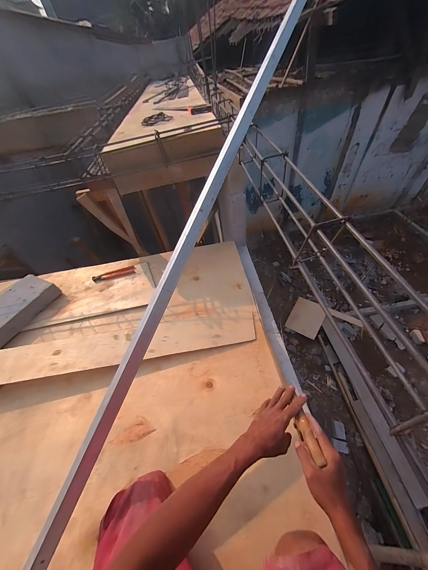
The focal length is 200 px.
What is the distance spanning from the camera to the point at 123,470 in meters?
0.585

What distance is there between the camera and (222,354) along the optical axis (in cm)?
76.9

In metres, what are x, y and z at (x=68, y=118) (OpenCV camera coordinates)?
(-1.079, -1.236, 1.484)

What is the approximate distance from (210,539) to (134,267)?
106.0cm

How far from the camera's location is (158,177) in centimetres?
91.0

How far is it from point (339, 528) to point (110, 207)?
1.298m

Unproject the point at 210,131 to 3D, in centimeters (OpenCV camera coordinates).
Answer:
(-1.6, -63.7, 83.3)

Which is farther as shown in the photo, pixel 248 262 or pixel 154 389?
pixel 248 262

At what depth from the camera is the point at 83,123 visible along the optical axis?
1.542m

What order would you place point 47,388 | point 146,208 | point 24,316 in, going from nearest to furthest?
point 47,388, point 24,316, point 146,208

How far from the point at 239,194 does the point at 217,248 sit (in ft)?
1.038

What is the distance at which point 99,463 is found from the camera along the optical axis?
601 mm

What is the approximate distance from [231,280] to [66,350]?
74.8 cm

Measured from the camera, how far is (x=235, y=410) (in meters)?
0.649

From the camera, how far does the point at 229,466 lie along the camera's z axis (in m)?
0.363

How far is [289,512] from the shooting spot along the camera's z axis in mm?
504

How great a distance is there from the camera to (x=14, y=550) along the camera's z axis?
51.5 centimetres

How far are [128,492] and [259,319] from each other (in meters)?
0.646

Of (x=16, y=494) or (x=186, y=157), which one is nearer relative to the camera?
(x=16, y=494)

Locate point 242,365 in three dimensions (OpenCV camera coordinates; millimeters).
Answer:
(105, 292, 725)

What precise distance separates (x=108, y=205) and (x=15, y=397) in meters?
0.904

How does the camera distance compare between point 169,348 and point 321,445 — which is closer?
point 321,445

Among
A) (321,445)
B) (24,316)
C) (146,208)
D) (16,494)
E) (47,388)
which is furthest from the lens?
(146,208)
